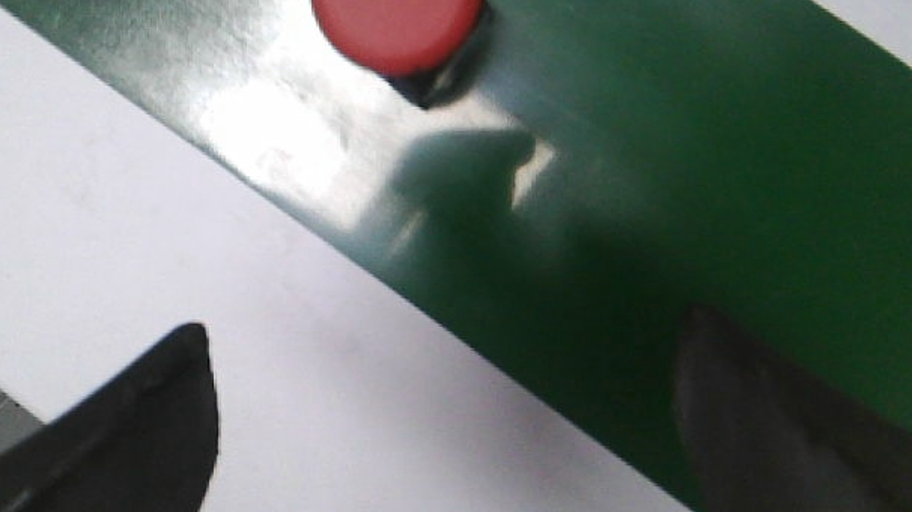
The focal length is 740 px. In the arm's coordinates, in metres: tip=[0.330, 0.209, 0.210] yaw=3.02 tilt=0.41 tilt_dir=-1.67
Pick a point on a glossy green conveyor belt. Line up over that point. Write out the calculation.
Glossy green conveyor belt: at (674, 134)
Spot straight below the gripper: (458, 288)
Offset right in the picture ≈ 0.068 m
Offset up in the picture ≈ 0.047 m
Picture right, in the arm's axes = (cos(yaw), sin(yaw)) = (cos(3.02), sin(3.02)) = (-0.993, 0.121)
Picture up, in the arm's axes = (-sin(yaw), cos(yaw)) = (-0.121, -0.993)
Move = offset right × picture right + offset up × picture up = 0.068 × (-0.993, 0.121) + 0.047 × (-0.121, -0.993) = (-0.073, -0.038) m
Goal = tip + move = (0.330, 0.209) + (-0.073, -0.038) = (0.257, 0.171) m
Distance to move = √((-0.073)² + (-0.038)²) = 0.082 m
Lined up before moving (within 0.02 m)? 0.082 ≥ 0.02, so no
